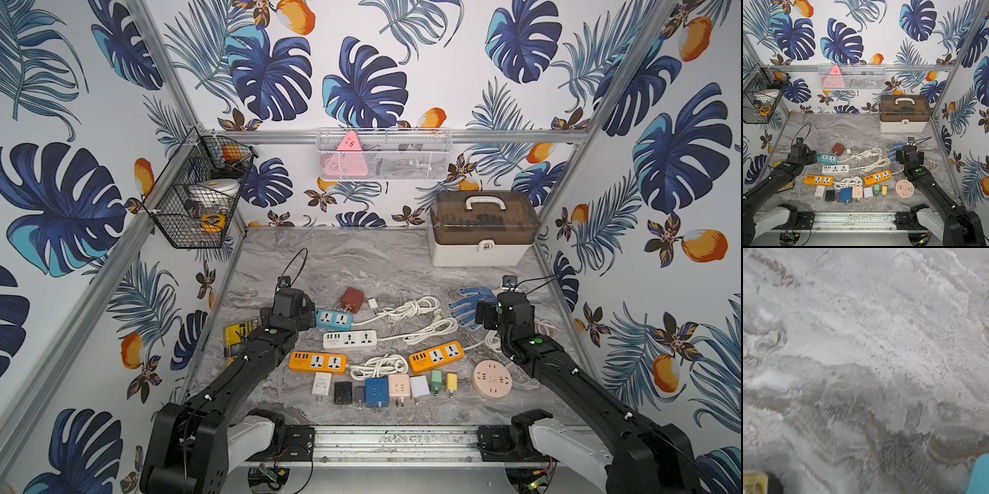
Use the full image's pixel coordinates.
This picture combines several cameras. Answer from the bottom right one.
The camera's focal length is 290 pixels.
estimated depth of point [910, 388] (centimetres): 22.3
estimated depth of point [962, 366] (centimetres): 21.9
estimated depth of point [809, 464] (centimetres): 21.9
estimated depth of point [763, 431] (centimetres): 24.1
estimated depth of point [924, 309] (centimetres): 25.1
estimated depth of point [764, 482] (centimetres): 19.8
